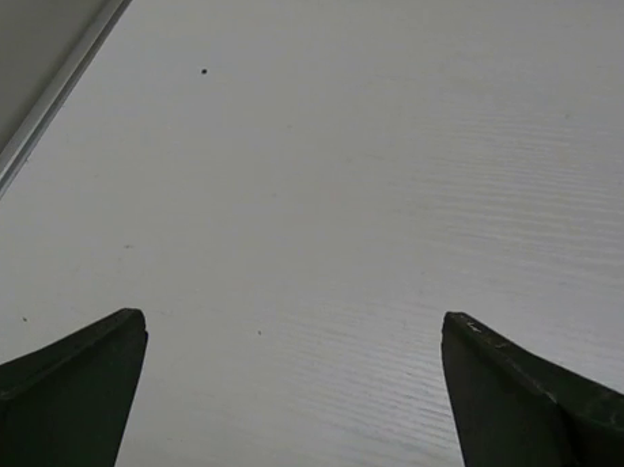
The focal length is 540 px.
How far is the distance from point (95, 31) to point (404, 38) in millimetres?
222

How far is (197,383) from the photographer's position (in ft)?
0.741

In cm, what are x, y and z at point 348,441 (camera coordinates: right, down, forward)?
(1.4, 8.1, 20.4)

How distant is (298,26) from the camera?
34.4cm

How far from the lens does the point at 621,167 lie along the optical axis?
25.2 centimetres

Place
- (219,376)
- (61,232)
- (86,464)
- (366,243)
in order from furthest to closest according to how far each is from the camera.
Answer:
(61,232) > (366,243) > (219,376) > (86,464)

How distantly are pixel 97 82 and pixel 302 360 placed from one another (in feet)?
0.772

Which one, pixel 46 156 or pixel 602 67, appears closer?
pixel 602 67

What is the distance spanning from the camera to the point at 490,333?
0.122m

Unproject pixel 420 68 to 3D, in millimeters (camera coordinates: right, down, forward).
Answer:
(62, -93, 307)

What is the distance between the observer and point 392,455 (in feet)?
0.652

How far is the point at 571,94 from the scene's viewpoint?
0.922 ft

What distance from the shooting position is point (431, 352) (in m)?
0.218

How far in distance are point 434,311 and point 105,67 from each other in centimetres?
26.6

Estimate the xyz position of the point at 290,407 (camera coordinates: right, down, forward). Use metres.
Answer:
(-0.009, 0.071, 0.214)

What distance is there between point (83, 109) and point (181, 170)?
3.63 inches

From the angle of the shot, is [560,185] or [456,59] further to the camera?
[456,59]

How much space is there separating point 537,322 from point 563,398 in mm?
145

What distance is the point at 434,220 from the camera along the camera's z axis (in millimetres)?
252

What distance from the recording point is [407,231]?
25.1 centimetres

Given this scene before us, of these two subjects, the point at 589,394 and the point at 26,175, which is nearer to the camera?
the point at 589,394

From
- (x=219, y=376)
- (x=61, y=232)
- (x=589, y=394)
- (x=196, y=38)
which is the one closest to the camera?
(x=589, y=394)

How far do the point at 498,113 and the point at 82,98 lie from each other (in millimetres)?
250
